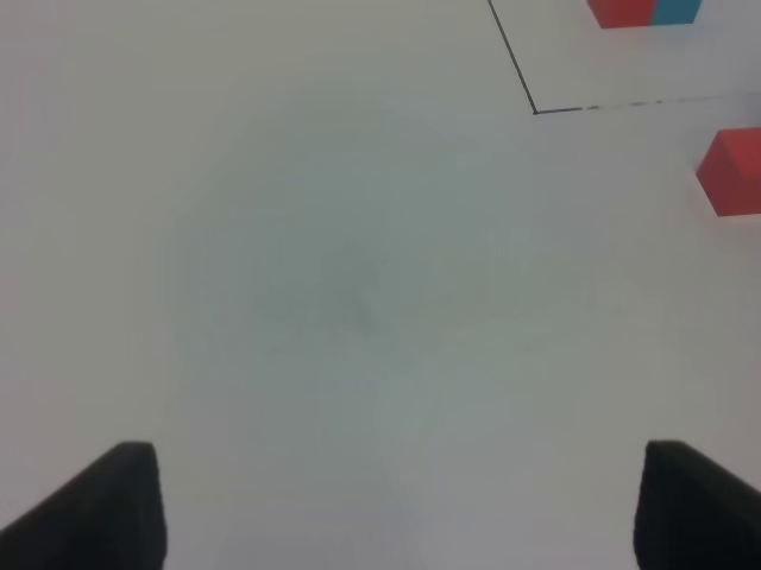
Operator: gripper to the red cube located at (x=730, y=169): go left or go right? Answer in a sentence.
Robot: With the gripper as reference, the red cube located at (x=730, y=169) sits to the right.
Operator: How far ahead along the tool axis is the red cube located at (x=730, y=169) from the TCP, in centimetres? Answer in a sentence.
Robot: Ignoring sideways offset, the red cube located at (x=730, y=169) is ahead of the fingertips along the approach axis by 34.7 centimetres.
